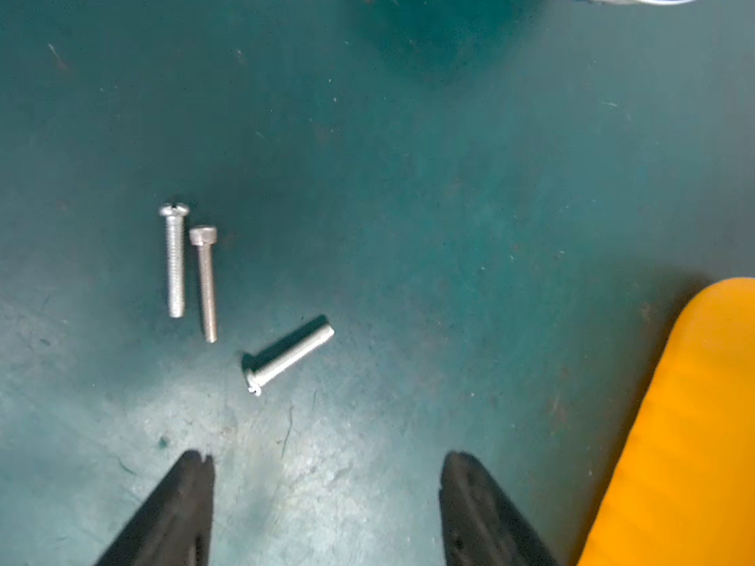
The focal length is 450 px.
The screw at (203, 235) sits 13.9 centimetres from the camera.
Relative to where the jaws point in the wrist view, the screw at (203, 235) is 2.3 centimetres up.
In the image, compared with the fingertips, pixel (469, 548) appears lower.
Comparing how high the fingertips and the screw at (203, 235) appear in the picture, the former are lower.
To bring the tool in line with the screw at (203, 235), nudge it left.
